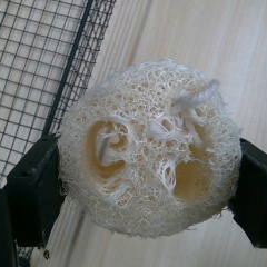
Judging by eye, the pale round loofah sponge at pixel (x=150, y=152) is 79 millimeters from the camera.
From the viewpoint of this photo, the point at (x=93, y=128) is 81 millimeters away.
Between the point at (x=17, y=12) and the point at (x=159, y=90), the one that comes first in depth is the point at (x=159, y=90).
The z-distance from the camera to the point at (x=237, y=95) is 239 millimeters.
